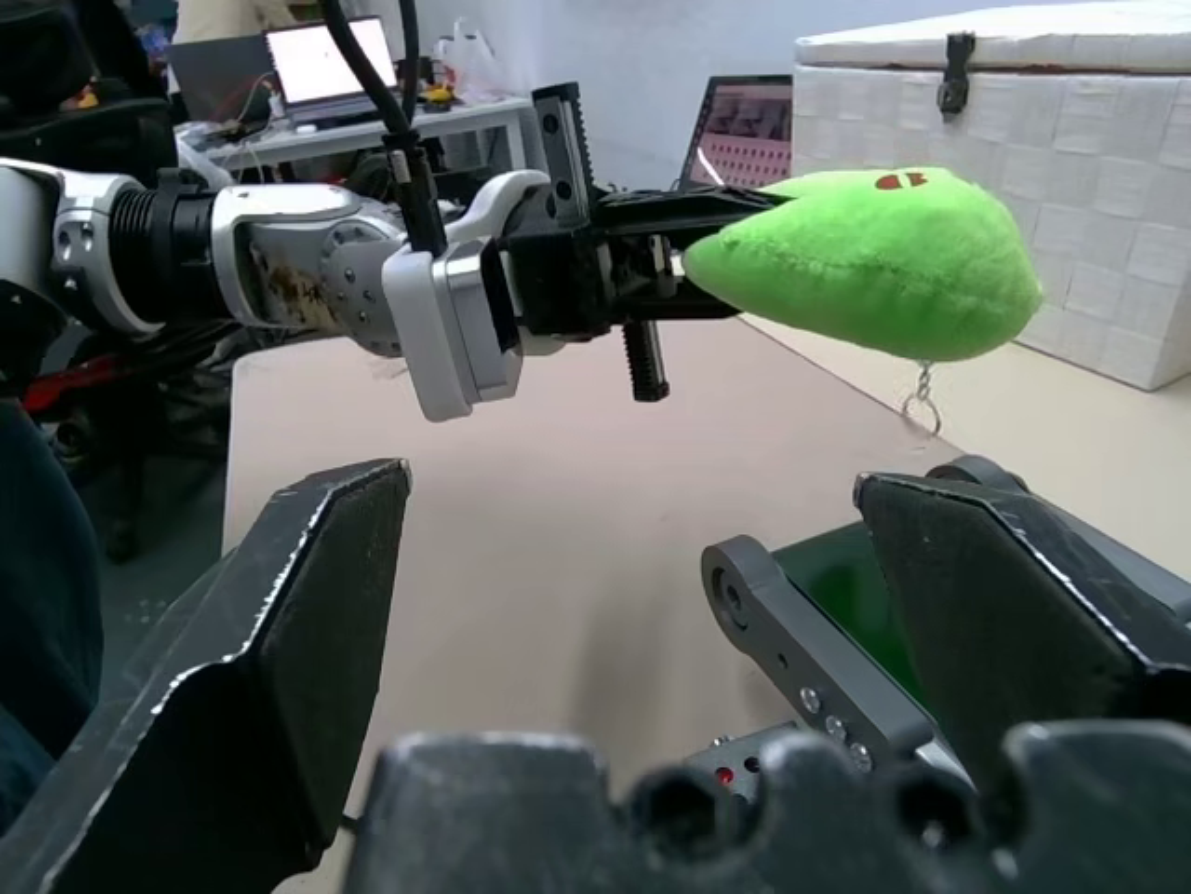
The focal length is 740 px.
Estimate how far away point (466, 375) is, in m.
0.233
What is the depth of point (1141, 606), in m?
0.061
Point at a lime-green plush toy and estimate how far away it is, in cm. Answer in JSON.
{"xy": [899, 261], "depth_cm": 16.6}
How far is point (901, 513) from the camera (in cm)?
9.0
